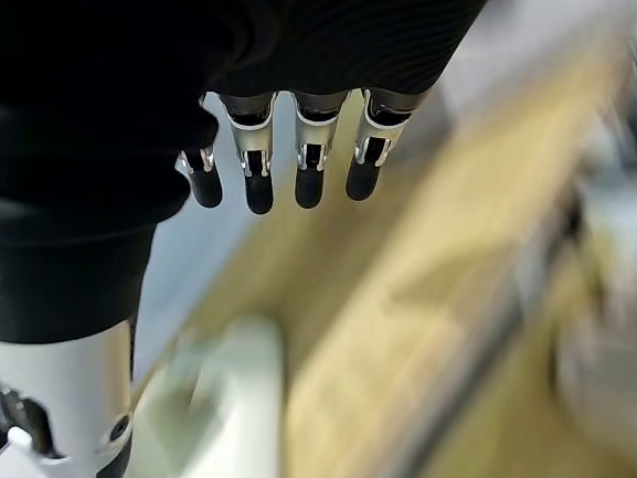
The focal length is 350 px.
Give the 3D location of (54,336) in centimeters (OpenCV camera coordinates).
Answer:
(-4.3, 1.6, 5.3)

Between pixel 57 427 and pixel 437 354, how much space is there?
0.162 meters

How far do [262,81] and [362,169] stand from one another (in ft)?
0.297

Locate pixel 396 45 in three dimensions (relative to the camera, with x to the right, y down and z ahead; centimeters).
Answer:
(1.5, -3.8, 7.3)

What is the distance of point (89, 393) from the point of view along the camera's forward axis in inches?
2.41

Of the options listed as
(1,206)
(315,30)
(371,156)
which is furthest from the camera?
(371,156)

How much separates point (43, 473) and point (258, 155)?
5.09 inches

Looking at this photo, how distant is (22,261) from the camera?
4.7cm

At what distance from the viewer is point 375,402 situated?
0.176 m

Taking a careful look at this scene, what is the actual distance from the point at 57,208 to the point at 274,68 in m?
0.048

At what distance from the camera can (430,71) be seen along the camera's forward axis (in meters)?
0.084

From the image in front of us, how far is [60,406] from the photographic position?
5.9 centimetres

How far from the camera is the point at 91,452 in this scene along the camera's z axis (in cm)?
6.7

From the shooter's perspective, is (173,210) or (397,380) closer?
(173,210)

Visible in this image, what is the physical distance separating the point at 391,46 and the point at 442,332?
0.147m

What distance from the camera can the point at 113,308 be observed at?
0.058 metres

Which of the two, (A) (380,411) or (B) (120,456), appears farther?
(A) (380,411)

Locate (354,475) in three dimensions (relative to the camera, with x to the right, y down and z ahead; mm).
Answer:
(17, 111, 159)

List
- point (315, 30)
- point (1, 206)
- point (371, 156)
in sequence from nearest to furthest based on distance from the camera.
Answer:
point (1, 206) → point (315, 30) → point (371, 156)

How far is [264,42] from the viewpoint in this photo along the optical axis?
0.197 ft

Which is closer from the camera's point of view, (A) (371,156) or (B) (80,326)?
(B) (80,326)

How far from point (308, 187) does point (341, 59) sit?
4.04 inches

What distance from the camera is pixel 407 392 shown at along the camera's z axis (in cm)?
17.3
